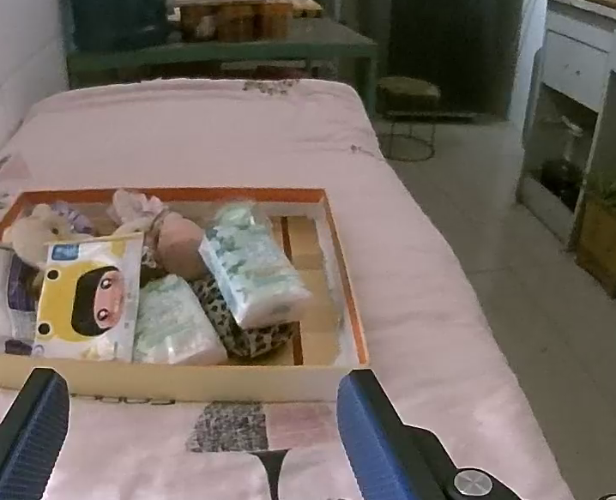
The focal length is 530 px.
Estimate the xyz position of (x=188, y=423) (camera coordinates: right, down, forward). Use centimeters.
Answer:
(-7.0, 10.5, 30.3)

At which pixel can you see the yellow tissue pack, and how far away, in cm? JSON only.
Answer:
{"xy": [86, 310], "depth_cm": 32.9}

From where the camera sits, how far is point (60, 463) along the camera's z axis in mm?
263

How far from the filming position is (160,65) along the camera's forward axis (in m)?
1.331

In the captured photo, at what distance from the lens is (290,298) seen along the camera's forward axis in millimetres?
344

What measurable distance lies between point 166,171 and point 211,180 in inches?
2.37

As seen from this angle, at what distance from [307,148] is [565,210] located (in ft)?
3.929

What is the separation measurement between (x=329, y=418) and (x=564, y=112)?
1594mm

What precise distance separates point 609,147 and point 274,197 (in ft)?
4.146

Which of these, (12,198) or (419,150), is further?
(419,150)

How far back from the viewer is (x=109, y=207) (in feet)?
1.578

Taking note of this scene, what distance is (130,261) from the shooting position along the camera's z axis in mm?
352

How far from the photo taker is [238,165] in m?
0.625

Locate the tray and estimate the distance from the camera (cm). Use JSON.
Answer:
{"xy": [131, 388], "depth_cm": 30.8}

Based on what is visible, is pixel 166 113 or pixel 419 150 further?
pixel 419 150

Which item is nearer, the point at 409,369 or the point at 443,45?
the point at 409,369

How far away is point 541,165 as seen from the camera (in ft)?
5.609

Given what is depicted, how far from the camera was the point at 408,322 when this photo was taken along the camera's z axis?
15.76 inches

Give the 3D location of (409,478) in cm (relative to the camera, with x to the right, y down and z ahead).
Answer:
(1.8, 3.7, 8.2)
